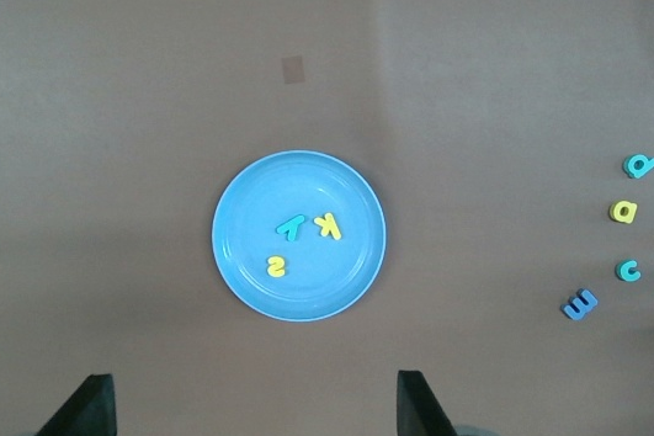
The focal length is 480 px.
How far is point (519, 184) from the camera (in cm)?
55.6
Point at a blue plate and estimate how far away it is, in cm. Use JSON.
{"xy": [352, 270], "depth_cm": 56.1}
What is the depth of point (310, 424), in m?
0.594
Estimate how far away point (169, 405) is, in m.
0.594
